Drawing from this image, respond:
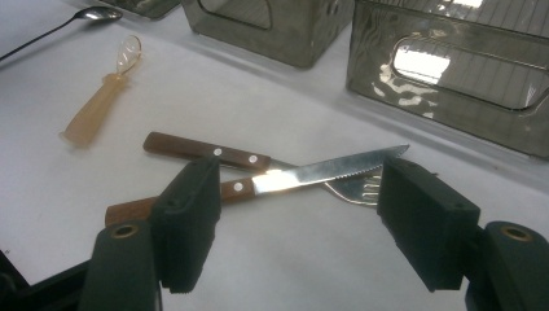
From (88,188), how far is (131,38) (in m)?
0.19

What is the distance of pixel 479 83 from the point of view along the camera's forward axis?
16.9cm

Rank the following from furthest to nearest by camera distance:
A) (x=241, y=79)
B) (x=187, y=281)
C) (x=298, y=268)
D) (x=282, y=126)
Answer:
(x=241, y=79) → (x=282, y=126) → (x=298, y=268) → (x=187, y=281)

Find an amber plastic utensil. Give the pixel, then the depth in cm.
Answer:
(97, 108), 23.9 cm

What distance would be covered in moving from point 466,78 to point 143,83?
26.2 cm

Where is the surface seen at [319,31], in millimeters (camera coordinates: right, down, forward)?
(37, -104, 235)

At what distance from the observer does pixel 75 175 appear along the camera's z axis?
212 mm

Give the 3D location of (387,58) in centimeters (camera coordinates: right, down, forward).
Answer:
(7.7, -6.6, 19.1)

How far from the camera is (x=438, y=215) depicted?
0.227 ft

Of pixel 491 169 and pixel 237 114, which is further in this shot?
pixel 237 114

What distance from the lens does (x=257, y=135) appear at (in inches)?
8.61

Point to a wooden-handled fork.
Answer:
[206,150]

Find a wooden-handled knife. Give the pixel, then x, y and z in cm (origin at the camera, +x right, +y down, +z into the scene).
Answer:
(311, 171), at (2.5, 1.1, 18.8)

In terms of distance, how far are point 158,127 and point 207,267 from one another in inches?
4.93

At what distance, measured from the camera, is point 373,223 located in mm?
171

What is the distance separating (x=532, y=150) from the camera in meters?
0.18

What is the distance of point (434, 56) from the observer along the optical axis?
17.3 cm

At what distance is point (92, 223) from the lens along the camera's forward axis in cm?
18.8

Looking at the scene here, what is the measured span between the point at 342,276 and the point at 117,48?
0.32 metres

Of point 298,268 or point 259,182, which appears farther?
point 259,182
